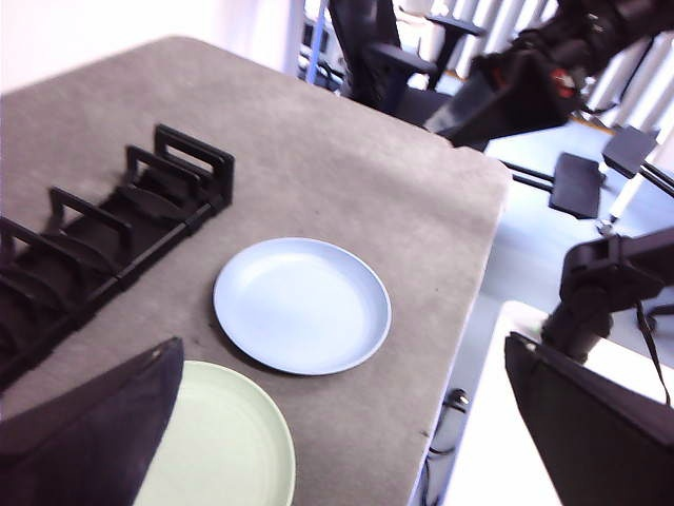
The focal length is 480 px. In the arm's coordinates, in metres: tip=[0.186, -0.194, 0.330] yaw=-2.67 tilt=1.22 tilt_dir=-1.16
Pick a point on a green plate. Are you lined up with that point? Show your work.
Green plate: at (220, 449)
Where the gripper would land if lowered straight down: below the image
Offset right in the image: about -0.061 m
Offset up in the image: about 0.121 m
Image right, in the arm's axes = (cos(yaw), sin(yaw)) = (cos(-2.67), sin(-2.67)) = (-0.891, -0.454)
Image up, in the arm's axes = (-sin(yaw), cos(yaw)) = (0.454, -0.891)
Move = offset right * image right + offset up * image up = -0.061 * (-0.891, -0.454) + 0.121 * (0.454, -0.891) = (0.109, -0.080) m
New position = tip + move = (0.186, -0.194) + (0.109, -0.080) = (0.295, -0.274) m
Length of the move = sqrt(0.109^2 + (-0.080)^2) = 0.135 m
Lined up (within 0.02 m)? 0.135 >= 0.02, so no
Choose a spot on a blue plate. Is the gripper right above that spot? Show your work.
Blue plate: at (302, 305)
Where the gripper would land if lowered straight down: below the image
Offset right in the image: about -0.001 m
Offset up in the image: about 0.299 m
Image right, in the arm's axes = (cos(yaw), sin(yaw)) = (cos(-2.67), sin(-2.67)) = (-0.891, -0.454)
Image up, in the arm's axes = (-sin(yaw), cos(yaw)) = (0.454, -0.891)
Move = offset right * image right + offset up * image up = -0.001 * (-0.891, -0.454) + 0.299 * (0.454, -0.891) = (0.137, -0.266) m
New position = tip + move = (0.186, -0.194) + (0.137, -0.266) = (0.323, -0.460) m
Length of the move = sqrt(0.137^2 + (-0.266)^2) = 0.299 m
Lined up (within 0.02 m)? 0.299 >= 0.02, so no
